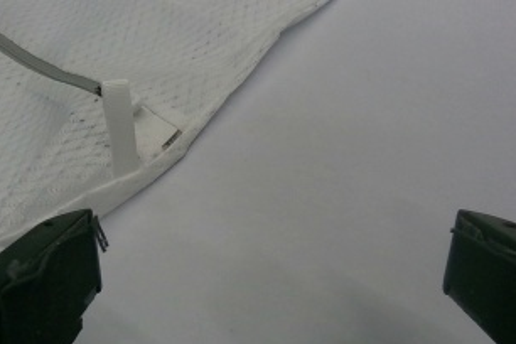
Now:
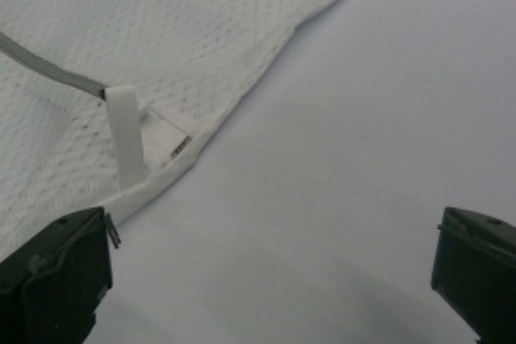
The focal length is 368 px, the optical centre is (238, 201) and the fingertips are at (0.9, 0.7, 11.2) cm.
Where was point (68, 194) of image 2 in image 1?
[65, 180]
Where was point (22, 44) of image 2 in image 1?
[23, 47]
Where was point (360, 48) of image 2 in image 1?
[342, 51]
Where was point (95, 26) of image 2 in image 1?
[93, 30]
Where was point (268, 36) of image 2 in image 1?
[255, 40]
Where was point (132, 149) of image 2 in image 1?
[125, 139]
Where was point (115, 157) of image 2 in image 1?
[110, 147]
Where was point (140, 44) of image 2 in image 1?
[135, 47]
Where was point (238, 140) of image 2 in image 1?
[228, 135]
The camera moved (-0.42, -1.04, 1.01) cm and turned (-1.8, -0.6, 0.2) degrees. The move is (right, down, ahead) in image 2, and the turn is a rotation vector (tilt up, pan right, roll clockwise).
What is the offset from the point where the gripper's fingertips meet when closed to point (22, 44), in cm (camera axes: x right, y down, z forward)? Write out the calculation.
Same point in image 1: (23, 47)
Lens distortion: small
Corrected for the turn = (23, 47) rotated by (1.8, 0.6, -0.2) degrees = (25, 35)
Parallax in y = 35 - 44 = -9 px, too small to triangulate
Depth ≈ 21.0 cm
Right of the camera ≈ -12.5 cm
Down from the camera ≈ -9.1 cm
From the fingertips = (right, down, depth) - fingertips = (-12.5, -9.1, 21.0) - (0.9, 0.7, 11.2) = (-13.4, -9.8, 9.8) cm
Would the fingertips close on that exact spot? no
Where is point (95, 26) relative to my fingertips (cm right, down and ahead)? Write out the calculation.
Same point in image 1: (93, 30)
Lens distortion: small
Corrected for the turn = (93, 30) rotated by (1.8, 0.6, -0.2) degrees = (95, 17)
Parallax in y = 17 - 26 = -9 px, too small to triangulate
Depth ≈ 21.1 cm
Right of the camera ≈ -8.3 cm
Down from the camera ≈ -10.2 cm
From the fingertips = (right, down, depth) - fingertips = (-8.3, -10.2, 21.1) - (0.9, 0.7, 11.2) = (-9.2, -10.9, 9.9) cm
Would the fingertips close on that exact spot? no
